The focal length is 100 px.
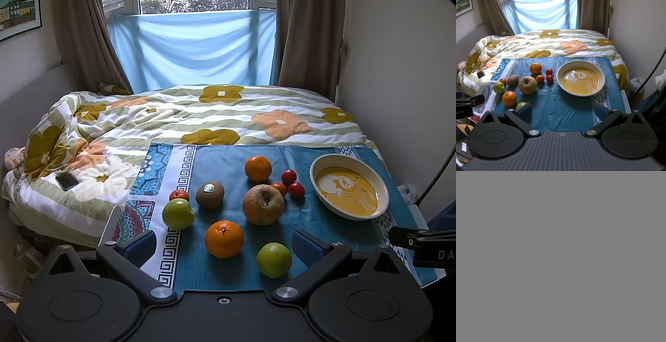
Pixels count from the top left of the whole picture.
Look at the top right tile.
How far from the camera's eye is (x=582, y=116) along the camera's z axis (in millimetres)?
308

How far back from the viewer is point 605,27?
129.5cm

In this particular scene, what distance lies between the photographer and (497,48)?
1.042 m

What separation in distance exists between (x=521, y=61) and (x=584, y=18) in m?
1.267

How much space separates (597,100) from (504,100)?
348mm

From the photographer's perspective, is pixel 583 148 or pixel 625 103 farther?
pixel 625 103

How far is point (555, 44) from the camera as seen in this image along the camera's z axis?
1002mm

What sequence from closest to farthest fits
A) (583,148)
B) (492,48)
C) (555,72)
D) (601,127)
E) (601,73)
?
(583,148) < (601,127) < (601,73) < (555,72) < (492,48)

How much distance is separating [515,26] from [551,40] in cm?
101.2

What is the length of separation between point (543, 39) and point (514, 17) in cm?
90.1

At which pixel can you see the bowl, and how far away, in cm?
[600, 73], 40.3 cm

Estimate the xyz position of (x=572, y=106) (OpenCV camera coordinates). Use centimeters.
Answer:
(3.6, 8.9, 33.6)

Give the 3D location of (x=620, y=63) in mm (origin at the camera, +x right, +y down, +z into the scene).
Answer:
(498, -149, 717)

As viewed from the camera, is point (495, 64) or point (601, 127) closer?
point (601, 127)

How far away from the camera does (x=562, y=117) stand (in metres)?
0.309

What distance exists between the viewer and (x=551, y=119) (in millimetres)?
304

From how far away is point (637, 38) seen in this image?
2.249 feet

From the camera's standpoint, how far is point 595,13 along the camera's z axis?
1.187m
